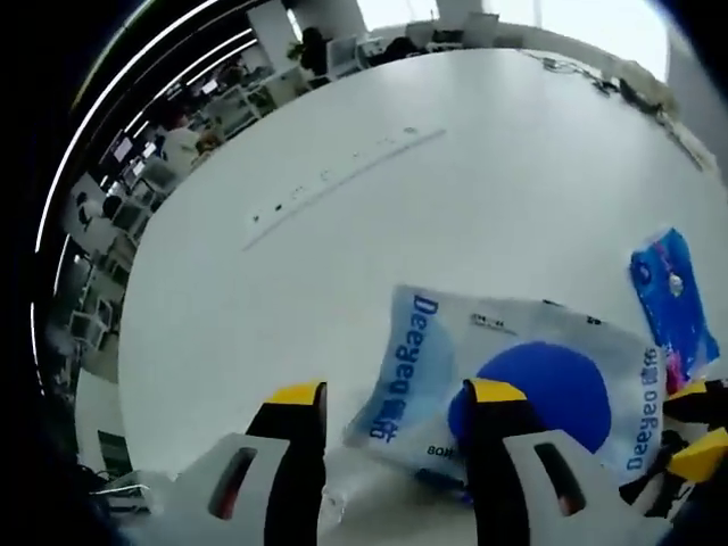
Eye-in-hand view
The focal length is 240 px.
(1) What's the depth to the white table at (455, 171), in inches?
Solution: 8.9 inches
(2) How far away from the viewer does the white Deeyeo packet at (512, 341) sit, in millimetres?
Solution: 128 millimetres
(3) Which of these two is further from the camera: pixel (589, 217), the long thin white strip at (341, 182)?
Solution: the long thin white strip at (341, 182)
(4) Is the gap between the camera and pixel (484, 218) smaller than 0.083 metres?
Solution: no
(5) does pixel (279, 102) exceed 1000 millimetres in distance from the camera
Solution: yes
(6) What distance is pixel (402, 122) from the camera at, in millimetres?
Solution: 305 millimetres
